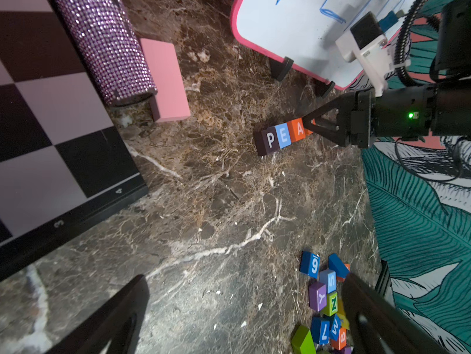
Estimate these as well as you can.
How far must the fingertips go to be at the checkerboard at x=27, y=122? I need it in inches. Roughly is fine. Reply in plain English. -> Straight-line range from the fingertips to the checkerboard at x=27, y=122: 5 inches.
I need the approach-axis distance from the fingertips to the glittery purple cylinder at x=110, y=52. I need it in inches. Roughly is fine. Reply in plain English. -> Moving straight along its axis, the tool tip reaches the level of the glittery purple cylinder at x=110, y=52 after 3 inches.
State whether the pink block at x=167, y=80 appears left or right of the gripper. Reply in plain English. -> With respect to the fingers, the pink block at x=167, y=80 is located on the left.
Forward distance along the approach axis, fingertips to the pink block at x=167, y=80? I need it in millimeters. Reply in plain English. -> The pink block at x=167, y=80 lies ahead of the gripper tips, along the gripper axis, by 120 millimeters.
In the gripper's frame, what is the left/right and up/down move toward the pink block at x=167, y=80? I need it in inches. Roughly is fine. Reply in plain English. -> To center the pink block at x=167, y=80 on the tool axis, the gripper moves 3 inches to the left and 3 inches up.
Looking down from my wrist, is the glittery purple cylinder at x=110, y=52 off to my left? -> Yes
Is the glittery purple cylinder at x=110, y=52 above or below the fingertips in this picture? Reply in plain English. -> The glittery purple cylinder at x=110, y=52 appears above the fingertips in the picture.
